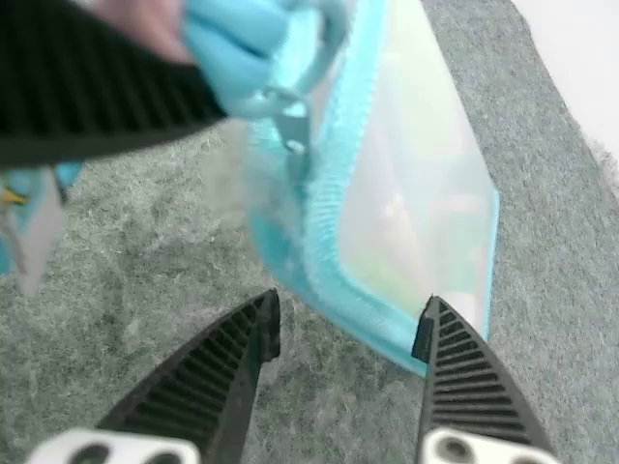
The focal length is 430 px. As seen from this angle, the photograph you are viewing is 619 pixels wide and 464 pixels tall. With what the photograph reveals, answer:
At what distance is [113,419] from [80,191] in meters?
0.15

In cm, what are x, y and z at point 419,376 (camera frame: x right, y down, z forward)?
(5.6, 7.9, 23.9)

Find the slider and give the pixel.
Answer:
(291, 120)

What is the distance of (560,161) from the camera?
358mm

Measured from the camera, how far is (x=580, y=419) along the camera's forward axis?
0.28 metres

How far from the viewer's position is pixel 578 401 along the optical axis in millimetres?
285

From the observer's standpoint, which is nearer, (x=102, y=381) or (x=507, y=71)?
(x=102, y=381)

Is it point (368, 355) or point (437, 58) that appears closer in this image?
point (368, 355)

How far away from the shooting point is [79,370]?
0.586ft

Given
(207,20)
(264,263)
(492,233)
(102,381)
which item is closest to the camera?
(207,20)

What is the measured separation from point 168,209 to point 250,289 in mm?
56

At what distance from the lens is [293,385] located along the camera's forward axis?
21.1 cm

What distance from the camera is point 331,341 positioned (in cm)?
22.5

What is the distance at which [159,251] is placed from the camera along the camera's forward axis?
0.20 m

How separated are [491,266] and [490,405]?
22.4 centimetres

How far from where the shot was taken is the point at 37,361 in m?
0.17

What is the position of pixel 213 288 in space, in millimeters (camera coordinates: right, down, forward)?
(-50, 27, 210)
